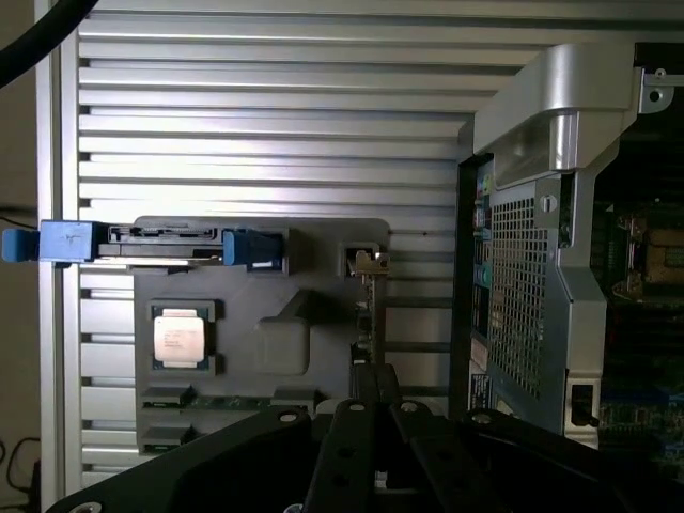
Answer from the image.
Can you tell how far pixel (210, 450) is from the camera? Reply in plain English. It's roughly 8.9 centimeters from the lens.
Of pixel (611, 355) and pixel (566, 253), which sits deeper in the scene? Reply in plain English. Pixel (611, 355) sits farther back.
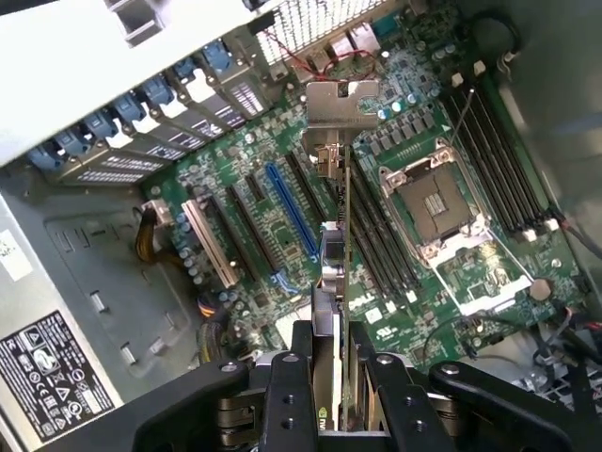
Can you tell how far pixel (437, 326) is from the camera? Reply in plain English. It's roughly 34.1 centimeters from the lens.
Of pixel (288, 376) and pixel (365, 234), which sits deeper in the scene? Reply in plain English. Pixel (365, 234) sits farther back.
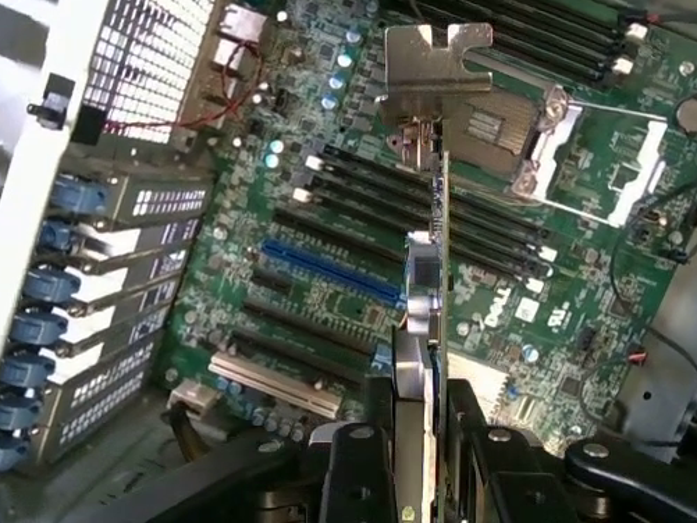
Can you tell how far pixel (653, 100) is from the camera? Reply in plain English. It's roughly 31.1 centimeters from the lens.
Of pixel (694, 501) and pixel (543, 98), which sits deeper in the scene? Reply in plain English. Pixel (543, 98) sits farther back.
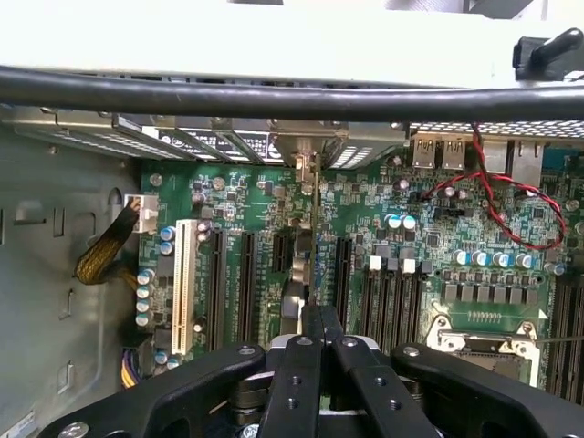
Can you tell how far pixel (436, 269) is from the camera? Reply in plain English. It's roughly 23.3 centimeters from the lens.
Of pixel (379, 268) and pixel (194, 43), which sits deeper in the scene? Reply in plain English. Pixel (379, 268) sits farther back.
